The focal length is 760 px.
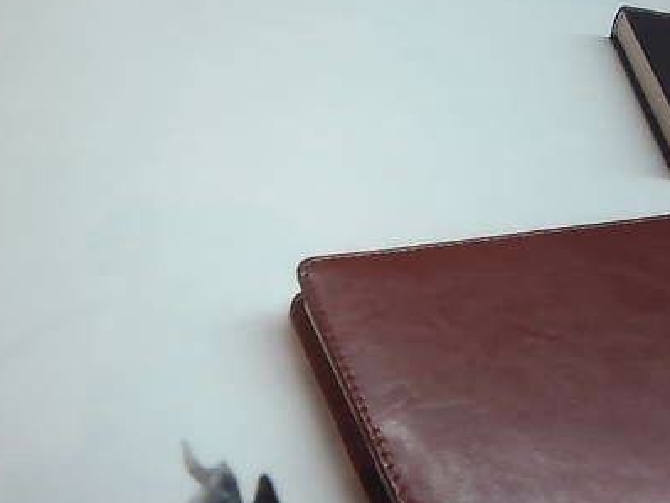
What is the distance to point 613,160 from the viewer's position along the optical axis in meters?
0.414

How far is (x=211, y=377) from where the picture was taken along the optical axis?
0.854 feet

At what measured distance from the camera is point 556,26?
0.545 meters

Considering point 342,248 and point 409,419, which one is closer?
point 409,419

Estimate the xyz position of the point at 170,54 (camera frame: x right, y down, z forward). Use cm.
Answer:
(-9.3, -11.2, 42.4)

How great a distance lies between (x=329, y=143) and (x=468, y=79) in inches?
4.91

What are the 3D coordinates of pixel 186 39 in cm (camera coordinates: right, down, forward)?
(-8.8, -12.5, 44.2)

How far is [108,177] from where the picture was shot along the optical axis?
0.332 meters

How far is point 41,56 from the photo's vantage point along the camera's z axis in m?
0.400

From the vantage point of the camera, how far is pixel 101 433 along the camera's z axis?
0.780 ft

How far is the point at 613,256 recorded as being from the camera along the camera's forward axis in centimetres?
31.4

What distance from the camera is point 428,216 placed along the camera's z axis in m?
0.349

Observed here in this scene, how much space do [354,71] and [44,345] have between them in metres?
0.257

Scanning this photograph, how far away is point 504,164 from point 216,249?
16.5 cm

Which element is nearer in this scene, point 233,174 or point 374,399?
point 374,399

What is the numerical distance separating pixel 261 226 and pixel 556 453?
149mm

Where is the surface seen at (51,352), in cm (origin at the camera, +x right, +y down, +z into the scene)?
(-9.5, 3.4, 25.7)

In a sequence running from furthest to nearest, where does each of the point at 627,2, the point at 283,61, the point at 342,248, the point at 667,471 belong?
1. the point at 627,2
2. the point at 283,61
3. the point at 342,248
4. the point at 667,471

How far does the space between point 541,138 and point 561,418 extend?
0.690ft

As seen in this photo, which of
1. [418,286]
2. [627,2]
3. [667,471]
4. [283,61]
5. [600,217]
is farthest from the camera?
[627,2]

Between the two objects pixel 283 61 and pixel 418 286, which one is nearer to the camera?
pixel 418 286

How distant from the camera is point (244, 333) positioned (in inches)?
10.92

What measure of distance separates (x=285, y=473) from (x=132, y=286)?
0.309 feet
